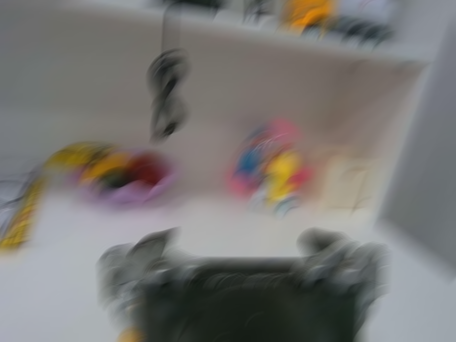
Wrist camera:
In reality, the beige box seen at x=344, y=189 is 5.3 in wide.
